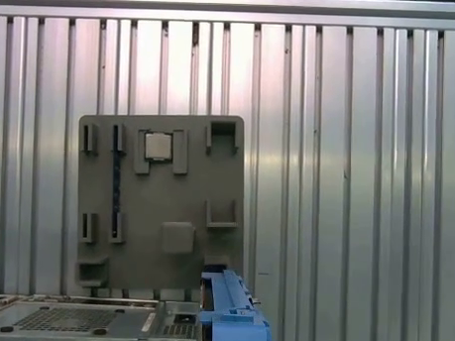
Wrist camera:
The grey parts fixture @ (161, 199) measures 0.206 metres across.
